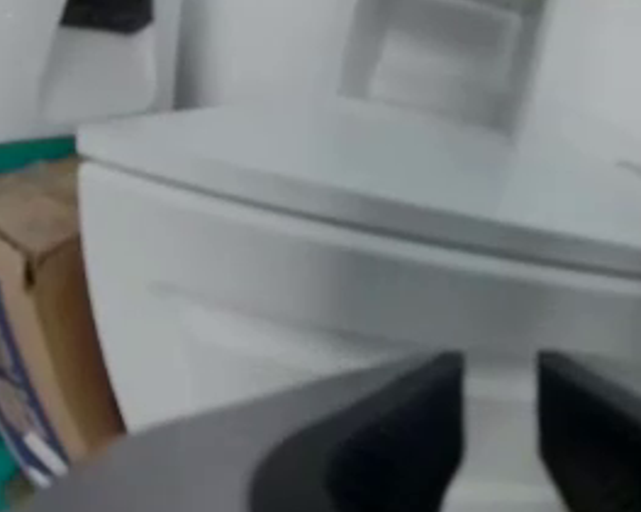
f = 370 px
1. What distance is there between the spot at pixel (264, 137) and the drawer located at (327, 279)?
Approximately 11.0 centimetres
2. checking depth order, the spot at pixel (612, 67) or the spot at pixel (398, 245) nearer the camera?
The spot at pixel (398, 245)
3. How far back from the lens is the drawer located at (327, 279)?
Approximately 16.4 centimetres
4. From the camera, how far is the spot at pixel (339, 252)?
Approximately 15.6 centimetres
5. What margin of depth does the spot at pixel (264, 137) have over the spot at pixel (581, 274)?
Approximately 9.4 centimetres
